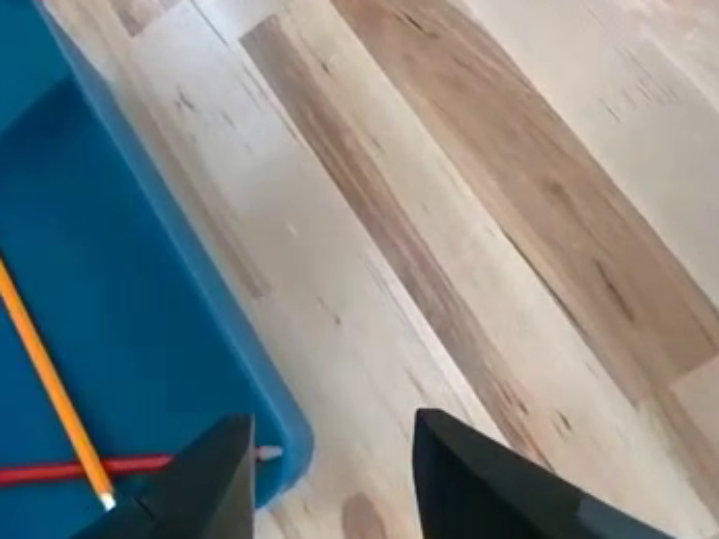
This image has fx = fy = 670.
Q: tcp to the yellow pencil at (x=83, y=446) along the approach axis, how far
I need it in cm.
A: Looks like 16.7 cm.
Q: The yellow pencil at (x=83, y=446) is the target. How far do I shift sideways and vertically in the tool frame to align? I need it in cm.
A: You'd move 9.8 cm to the left and 10.3 cm down.
